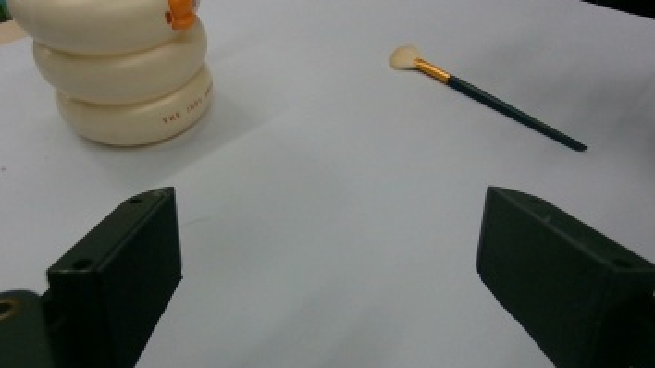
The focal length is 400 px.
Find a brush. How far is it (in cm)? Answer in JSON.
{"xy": [406, 56], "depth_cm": 35.4}
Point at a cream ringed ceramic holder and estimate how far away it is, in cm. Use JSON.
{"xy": [117, 34], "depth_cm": 20.6}
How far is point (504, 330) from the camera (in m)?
0.188
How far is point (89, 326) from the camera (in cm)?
6.7
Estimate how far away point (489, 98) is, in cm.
31.5
